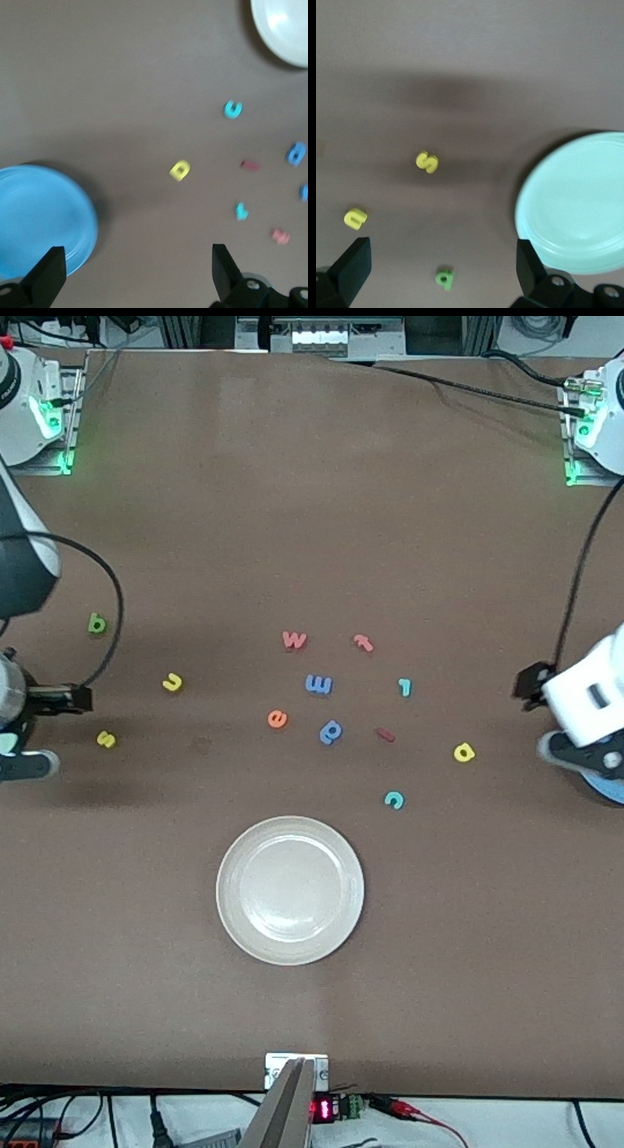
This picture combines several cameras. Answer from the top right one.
- How far should you strafe to line up with the green plate at <595, 201>? Reply in plain English.
- 0.181 m to the right to line up with the green plate at <595, 201>.
- How far ahead of the fingertips, in the direction they point, is the green plate at <595, 201>? Tell me briefly.
- 0.148 m or so.
